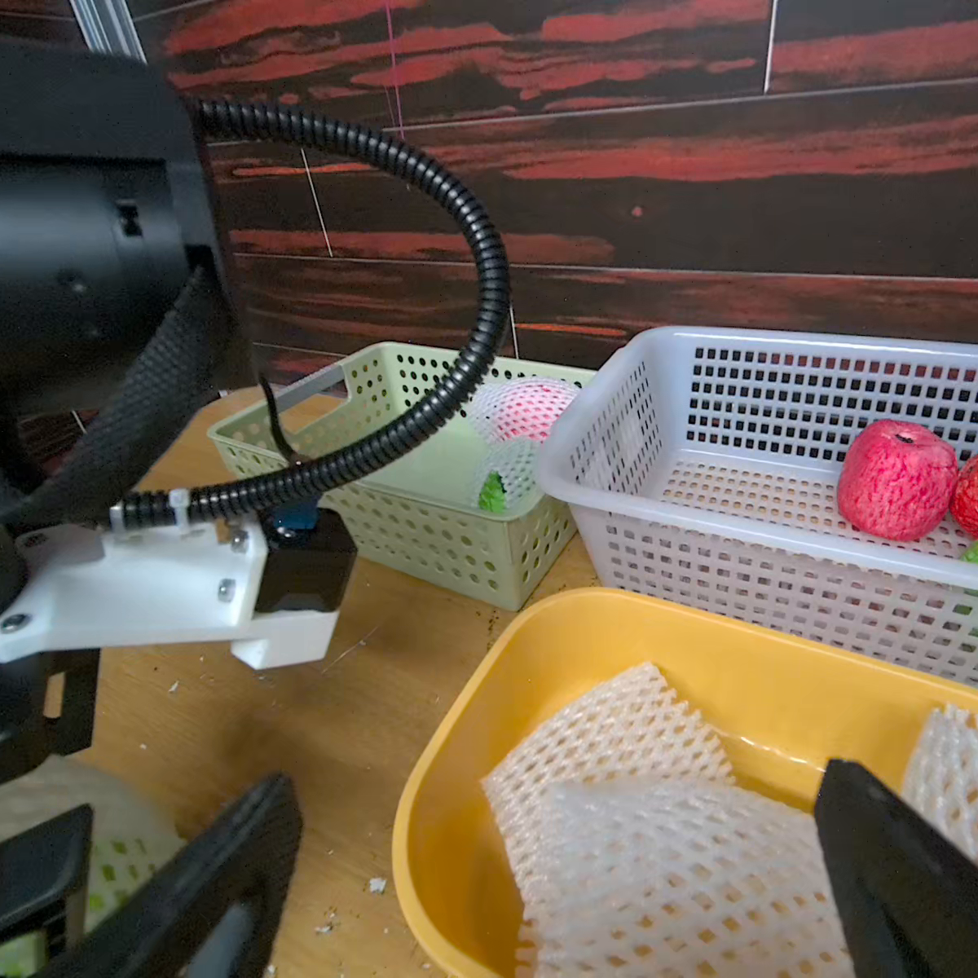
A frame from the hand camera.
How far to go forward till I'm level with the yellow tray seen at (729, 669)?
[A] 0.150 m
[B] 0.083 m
A
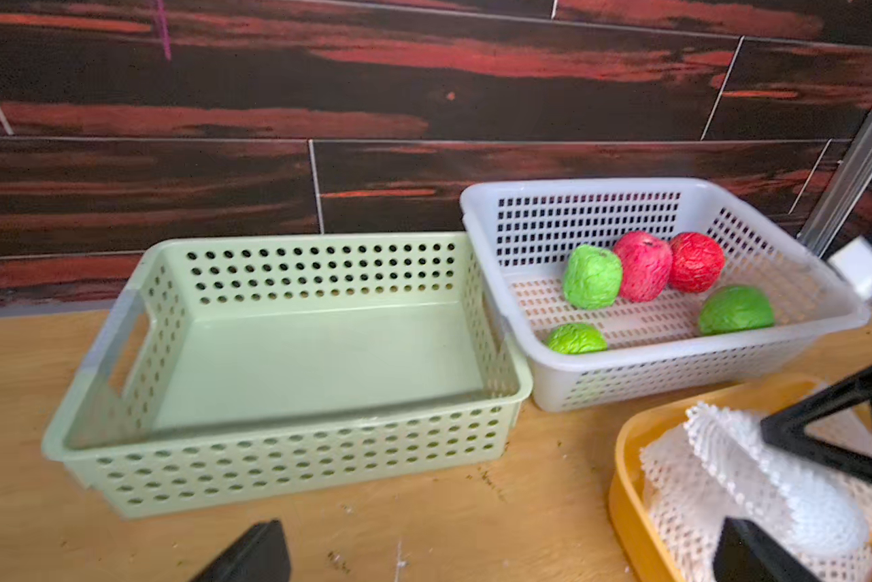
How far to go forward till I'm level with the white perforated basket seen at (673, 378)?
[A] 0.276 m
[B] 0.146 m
A
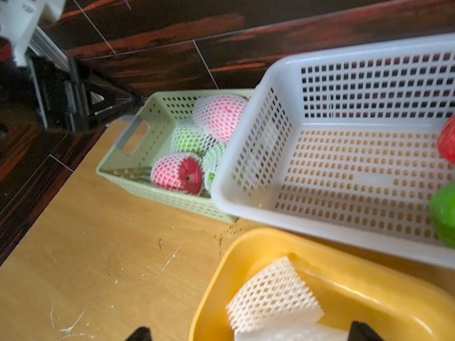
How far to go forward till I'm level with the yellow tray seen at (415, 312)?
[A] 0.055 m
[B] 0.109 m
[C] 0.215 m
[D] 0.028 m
B
